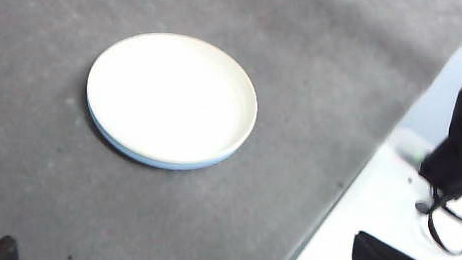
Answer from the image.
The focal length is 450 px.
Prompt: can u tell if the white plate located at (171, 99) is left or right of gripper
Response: Left!

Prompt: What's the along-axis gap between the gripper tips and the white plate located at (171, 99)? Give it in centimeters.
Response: Looks like 43.6 cm.

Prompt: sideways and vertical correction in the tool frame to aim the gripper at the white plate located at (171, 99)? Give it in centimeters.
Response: It's 2.1 cm to the left and 8.1 cm down in the gripper's frame.

